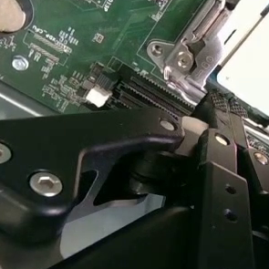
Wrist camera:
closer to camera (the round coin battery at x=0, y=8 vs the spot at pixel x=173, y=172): The spot at pixel x=173, y=172.
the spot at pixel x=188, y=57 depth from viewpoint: 16.3cm.
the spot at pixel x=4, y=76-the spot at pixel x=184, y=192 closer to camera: The spot at pixel x=184, y=192.
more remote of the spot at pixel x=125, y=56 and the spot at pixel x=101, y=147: The spot at pixel x=125, y=56.
